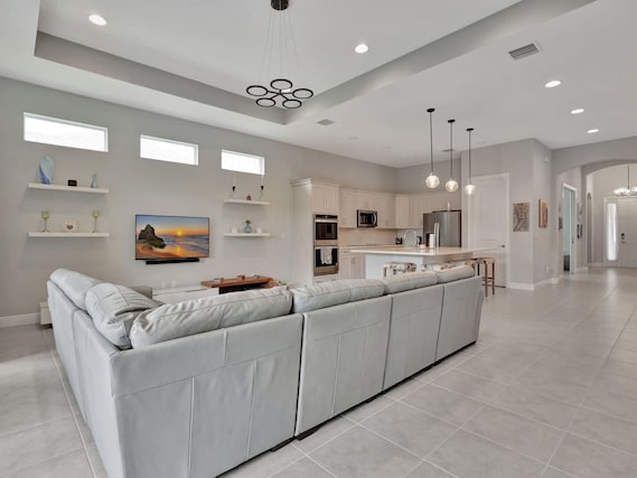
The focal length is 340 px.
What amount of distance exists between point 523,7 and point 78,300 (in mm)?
4386

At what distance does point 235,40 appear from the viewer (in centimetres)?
373

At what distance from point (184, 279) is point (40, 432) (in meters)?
3.61

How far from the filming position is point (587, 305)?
5.60m

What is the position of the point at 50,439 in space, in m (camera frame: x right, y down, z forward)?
(-1.55, 1.16, 1.90)

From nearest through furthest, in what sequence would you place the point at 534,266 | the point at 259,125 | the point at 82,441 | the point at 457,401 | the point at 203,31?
the point at 82,441
the point at 457,401
the point at 203,31
the point at 259,125
the point at 534,266

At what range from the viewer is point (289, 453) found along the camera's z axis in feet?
5.94

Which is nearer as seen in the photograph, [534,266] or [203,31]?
[203,31]

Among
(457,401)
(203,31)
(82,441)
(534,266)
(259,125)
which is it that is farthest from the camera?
(534,266)

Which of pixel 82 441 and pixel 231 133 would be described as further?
pixel 231 133

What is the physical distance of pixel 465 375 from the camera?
2864 mm

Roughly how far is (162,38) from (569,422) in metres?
4.93

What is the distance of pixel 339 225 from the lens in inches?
305

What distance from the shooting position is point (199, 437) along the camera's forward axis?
1.50m

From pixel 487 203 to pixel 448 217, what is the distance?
2.98 feet

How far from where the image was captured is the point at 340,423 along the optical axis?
6.93ft

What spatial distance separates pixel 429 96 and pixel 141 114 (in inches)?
167

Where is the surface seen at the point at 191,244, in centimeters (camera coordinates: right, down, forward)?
(-210, 9, 554)

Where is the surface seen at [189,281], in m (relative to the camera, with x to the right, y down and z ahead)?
(-2.15, 0.70, 5.55)

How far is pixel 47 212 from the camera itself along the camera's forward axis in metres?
4.27

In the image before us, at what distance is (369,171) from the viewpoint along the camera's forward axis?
29.7 ft

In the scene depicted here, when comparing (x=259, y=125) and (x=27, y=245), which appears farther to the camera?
(x=259, y=125)

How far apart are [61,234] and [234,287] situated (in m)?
2.56
